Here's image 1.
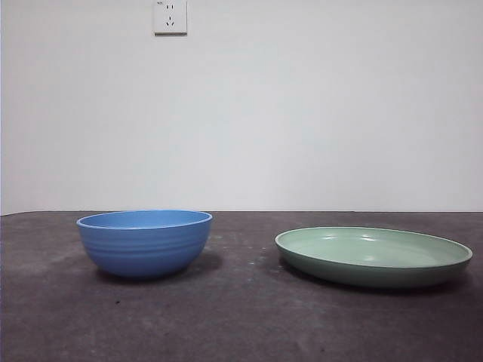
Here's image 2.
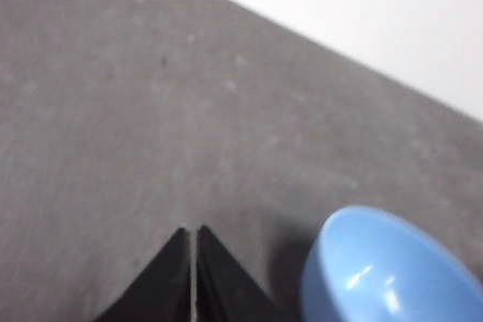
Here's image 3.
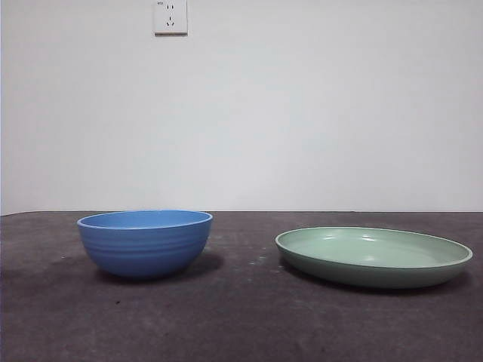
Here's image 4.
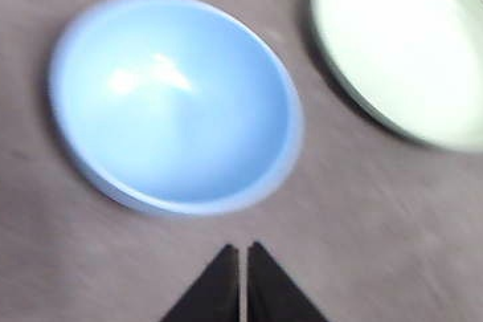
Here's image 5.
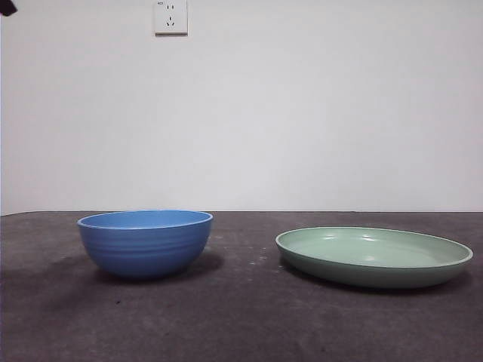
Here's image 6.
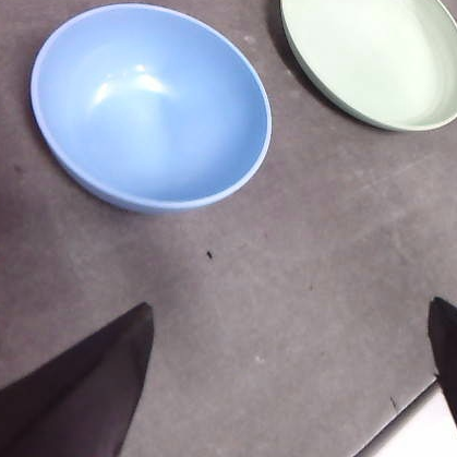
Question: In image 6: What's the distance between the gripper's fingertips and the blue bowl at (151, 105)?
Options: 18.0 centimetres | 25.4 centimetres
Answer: 25.4 centimetres

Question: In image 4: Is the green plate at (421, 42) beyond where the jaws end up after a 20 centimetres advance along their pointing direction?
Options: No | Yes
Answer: Yes

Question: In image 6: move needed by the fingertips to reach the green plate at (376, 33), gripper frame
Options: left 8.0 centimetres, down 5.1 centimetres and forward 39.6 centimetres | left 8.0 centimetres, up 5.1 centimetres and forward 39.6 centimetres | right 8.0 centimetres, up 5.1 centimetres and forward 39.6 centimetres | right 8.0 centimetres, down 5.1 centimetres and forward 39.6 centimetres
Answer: right 8.0 centimetres, up 5.1 centimetres and forward 39.6 centimetres

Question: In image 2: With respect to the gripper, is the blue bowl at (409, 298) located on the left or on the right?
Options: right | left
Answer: right

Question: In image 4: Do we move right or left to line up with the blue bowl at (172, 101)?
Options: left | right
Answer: left

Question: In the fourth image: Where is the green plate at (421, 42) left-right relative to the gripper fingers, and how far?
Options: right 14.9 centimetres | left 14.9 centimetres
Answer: right 14.9 centimetres

